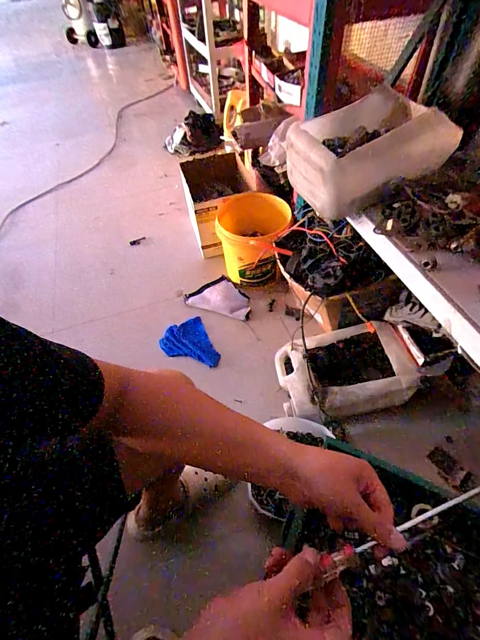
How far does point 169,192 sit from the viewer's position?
5.064ft

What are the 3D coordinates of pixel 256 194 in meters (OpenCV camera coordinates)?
(0.057, -0.432, 1.111)

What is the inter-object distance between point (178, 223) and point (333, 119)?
88.1cm

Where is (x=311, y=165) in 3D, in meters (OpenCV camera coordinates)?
(0.156, -0.340, 0.708)

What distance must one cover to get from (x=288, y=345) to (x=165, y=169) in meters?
1.294

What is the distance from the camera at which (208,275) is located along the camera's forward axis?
4.018 feet

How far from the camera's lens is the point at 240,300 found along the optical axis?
1.166 meters

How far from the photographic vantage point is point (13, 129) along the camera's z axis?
2129mm

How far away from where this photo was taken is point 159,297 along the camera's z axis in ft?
3.991

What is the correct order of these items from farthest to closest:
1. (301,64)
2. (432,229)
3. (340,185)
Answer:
(301,64), (340,185), (432,229)

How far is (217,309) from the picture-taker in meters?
1.145

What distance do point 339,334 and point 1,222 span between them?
1.657m

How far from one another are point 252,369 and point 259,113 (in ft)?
3.297

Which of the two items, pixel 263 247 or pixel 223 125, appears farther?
pixel 223 125

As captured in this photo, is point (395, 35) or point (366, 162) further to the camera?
point (395, 35)

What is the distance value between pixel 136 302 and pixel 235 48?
1.441m

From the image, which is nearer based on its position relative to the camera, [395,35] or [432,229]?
[432,229]

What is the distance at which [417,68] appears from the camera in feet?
2.791

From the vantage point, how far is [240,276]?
3.837ft

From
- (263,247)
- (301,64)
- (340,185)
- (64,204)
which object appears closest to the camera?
(340,185)

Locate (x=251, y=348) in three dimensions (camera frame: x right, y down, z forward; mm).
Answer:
(37, 92, 1060)

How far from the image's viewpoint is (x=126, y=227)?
1.527 meters

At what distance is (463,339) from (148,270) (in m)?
1.127
